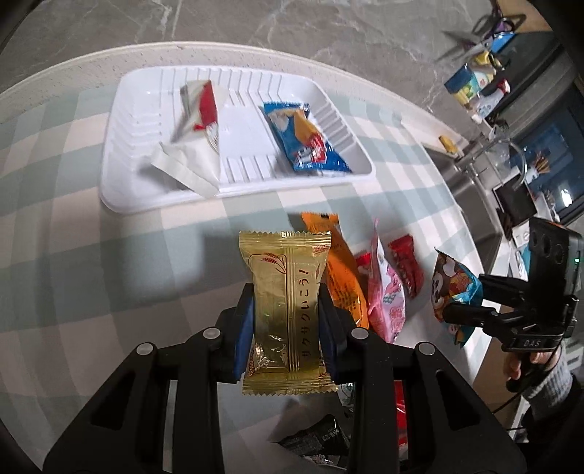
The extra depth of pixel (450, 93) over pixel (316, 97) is 13.8 centimeters.
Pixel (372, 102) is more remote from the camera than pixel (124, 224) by 25.4 centimeters.
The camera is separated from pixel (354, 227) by 23.5 centimeters.
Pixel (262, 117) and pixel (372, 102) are 29.3 centimeters apart.
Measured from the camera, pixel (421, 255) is 27.8 centimeters away.
